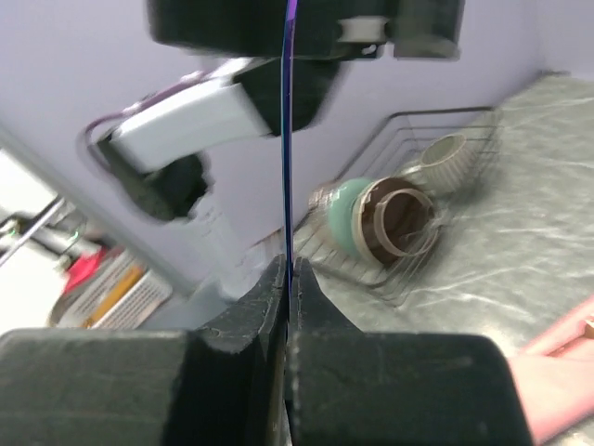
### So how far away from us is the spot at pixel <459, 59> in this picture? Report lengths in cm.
78.9 cm

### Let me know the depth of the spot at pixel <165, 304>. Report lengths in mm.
965 mm

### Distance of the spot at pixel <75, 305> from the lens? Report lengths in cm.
100.2 cm

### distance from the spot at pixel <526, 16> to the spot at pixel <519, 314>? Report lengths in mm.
652 mm

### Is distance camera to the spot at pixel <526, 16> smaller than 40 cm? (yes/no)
No

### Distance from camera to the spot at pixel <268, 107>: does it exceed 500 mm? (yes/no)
No

